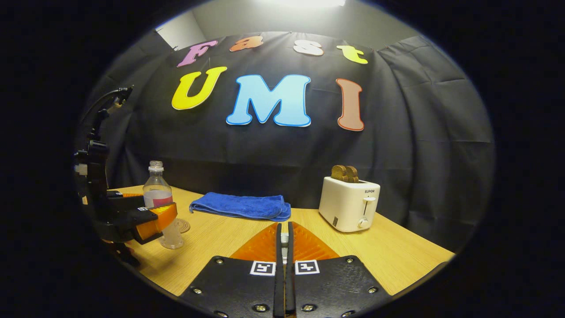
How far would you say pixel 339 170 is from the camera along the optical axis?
43.1cm

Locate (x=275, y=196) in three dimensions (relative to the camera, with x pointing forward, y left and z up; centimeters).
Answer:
(54.5, 3.1, -15.4)

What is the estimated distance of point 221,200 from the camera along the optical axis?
0.475 meters

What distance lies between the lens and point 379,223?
0.363 meters

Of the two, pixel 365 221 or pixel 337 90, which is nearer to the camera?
pixel 365 221

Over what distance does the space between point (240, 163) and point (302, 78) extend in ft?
1.727

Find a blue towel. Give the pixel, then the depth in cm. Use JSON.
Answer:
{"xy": [240, 206], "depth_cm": 44.6}

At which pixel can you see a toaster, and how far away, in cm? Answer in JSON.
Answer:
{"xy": [348, 204], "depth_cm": 32.5}

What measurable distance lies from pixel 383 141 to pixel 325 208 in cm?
47.1

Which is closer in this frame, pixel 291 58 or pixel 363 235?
pixel 363 235

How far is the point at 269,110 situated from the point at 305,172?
0.324m

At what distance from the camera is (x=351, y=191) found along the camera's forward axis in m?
0.327

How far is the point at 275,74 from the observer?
55.1 cm

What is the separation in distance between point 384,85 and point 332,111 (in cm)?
47.6

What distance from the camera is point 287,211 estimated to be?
46.6 cm

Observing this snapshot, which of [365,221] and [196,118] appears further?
[196,118]

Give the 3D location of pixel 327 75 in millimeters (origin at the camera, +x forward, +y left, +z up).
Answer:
(563, -228, 503)

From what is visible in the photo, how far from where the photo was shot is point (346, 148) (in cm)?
56.3

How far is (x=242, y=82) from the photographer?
541 millimetres
